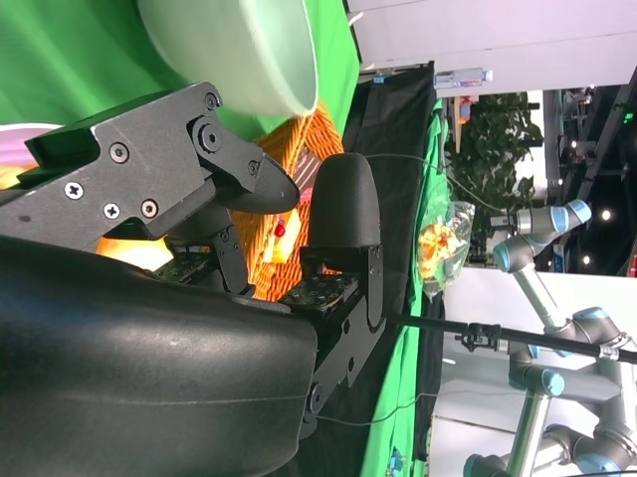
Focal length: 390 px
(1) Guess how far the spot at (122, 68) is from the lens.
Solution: about 28.3 cm
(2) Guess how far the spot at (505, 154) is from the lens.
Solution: about 432.2 cm
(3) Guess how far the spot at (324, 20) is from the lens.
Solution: about 61.8 cm
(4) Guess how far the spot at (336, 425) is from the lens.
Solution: about 81.4 cm
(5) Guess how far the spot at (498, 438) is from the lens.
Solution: about 160.5 cm
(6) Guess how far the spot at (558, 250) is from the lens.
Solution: about 599.9 cm
